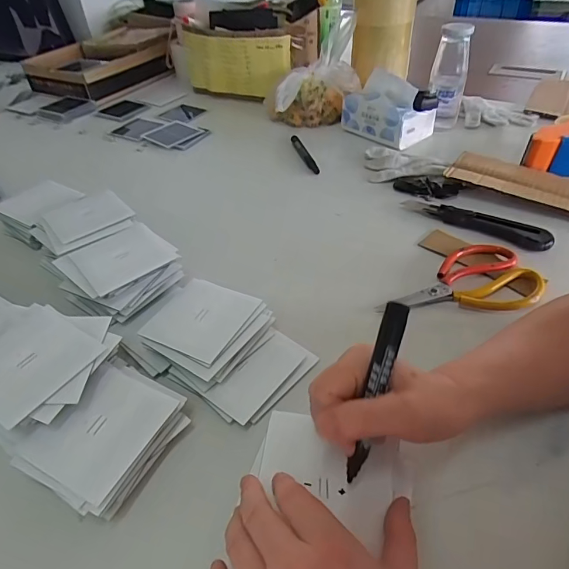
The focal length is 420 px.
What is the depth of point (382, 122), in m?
0.71
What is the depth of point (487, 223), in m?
0.54
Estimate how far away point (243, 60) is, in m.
0.88
